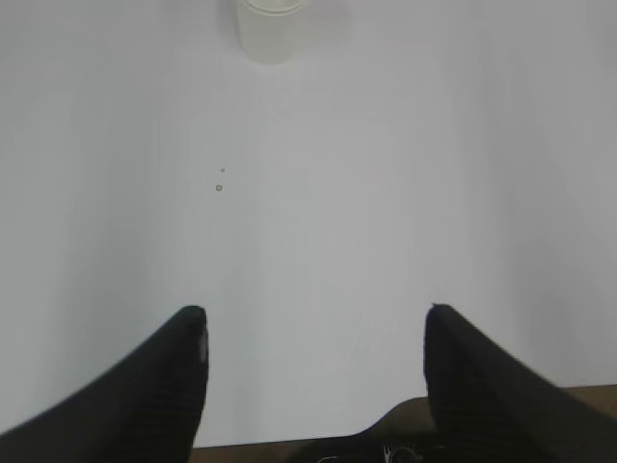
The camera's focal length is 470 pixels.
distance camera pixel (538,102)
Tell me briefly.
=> The z-distance from the camera to pixel (538,102) is 0.510 meters.
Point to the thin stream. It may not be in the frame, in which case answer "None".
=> None
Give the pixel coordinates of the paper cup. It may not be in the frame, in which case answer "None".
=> (267,29)
